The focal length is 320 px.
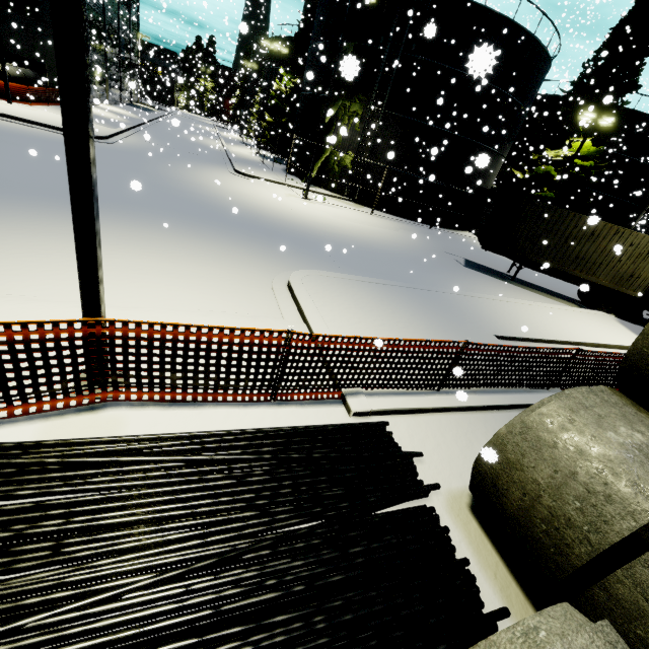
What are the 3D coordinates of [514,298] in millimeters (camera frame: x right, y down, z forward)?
(8070, -1098, 13773)

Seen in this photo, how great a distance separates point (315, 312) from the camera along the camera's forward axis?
7.02 metres

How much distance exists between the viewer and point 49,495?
2.82 m

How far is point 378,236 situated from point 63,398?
15.5m

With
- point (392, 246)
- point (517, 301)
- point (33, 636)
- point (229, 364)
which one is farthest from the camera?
point (392, 246)

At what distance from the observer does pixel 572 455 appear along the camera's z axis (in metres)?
2.96

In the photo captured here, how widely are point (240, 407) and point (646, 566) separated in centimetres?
411

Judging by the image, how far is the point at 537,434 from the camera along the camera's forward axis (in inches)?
126

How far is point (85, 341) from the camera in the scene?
3.37 meters

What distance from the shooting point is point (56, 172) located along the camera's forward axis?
11430 millimetres

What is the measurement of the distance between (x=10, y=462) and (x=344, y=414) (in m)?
3.66

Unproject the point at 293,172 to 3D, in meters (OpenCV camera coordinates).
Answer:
(-2.62, -12.86, 27.53)

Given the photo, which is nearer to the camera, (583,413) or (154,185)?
(583,413)

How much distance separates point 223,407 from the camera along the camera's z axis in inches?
171

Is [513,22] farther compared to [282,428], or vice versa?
[513,22]

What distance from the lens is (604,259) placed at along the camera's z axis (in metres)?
14.2

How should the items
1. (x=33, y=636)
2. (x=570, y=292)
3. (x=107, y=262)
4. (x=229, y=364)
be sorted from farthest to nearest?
1. (x=570, y=292)
2. (x=107, y=262)
3. (x=229, y=364)
4. (x=33, y=636)

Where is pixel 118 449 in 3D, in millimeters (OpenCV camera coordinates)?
(-2126, 1290, 3344)

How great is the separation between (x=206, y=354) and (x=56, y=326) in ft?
4.77

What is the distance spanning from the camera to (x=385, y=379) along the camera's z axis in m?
5.18

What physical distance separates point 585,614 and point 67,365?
5.24m

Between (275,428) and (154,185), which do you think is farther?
(154,185)

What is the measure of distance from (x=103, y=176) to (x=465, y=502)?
1560 cm
